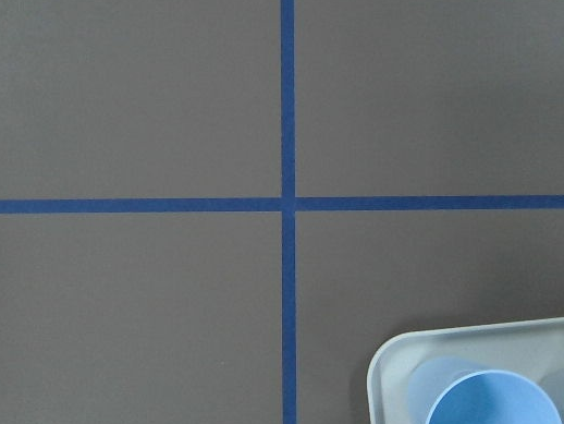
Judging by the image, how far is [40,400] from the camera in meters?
0.36

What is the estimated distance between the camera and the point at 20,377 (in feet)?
1.19

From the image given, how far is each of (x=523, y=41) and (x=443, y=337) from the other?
23.0 cm

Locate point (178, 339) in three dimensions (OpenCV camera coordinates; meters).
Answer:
(-0.076, 0.093, 0.367)

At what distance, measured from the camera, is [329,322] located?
0.37 meters

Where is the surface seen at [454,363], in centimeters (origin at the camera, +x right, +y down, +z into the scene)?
(12.2, 10.8, 36.2)

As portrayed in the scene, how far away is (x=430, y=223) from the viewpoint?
0.38 meters

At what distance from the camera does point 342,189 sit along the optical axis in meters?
0.38

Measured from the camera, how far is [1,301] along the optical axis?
368 mm

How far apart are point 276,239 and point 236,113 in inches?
3.89

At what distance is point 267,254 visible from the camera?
0.37m

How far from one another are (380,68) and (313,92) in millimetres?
54

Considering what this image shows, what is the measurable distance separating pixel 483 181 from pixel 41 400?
362mm

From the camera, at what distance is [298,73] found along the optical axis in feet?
1.26

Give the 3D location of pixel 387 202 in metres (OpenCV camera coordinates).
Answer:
(0.078, -0.007, 0.376)

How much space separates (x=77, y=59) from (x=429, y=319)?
0.33 m

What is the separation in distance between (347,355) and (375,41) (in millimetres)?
235

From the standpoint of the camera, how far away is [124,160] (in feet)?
1.24
